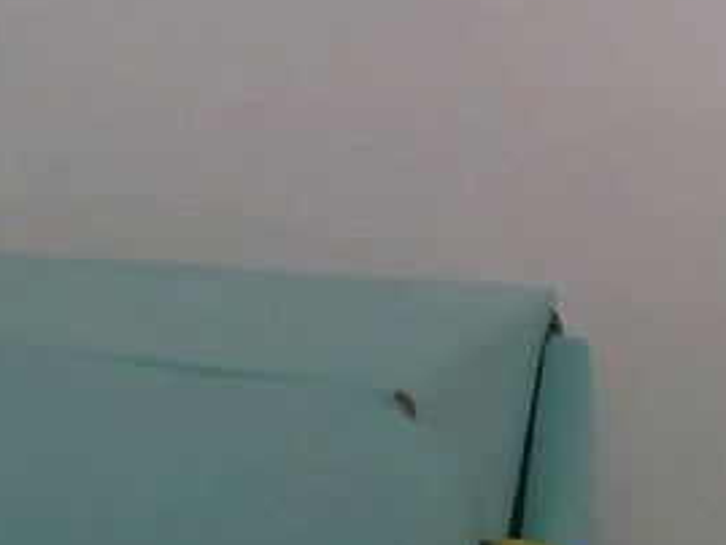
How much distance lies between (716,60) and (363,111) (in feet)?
0.213

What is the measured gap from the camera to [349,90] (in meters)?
0.197

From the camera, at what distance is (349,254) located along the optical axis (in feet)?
0.613

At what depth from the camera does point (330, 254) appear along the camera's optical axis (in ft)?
0.616

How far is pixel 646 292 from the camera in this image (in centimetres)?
17.2

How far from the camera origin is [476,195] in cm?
18.5

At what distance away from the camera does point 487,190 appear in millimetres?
185

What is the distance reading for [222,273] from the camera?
7.54 inches

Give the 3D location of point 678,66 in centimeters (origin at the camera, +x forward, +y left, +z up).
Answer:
(18.4, -5.7, 3.7)

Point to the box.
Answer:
(4, 543)

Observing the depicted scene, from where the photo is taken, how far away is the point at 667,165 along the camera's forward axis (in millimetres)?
178

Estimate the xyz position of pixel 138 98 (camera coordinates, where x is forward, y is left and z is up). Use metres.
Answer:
(0.207, 0.043, 0.034)

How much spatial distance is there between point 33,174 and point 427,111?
77 mm

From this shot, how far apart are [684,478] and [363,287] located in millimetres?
62

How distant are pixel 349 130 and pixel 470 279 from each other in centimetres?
3.7
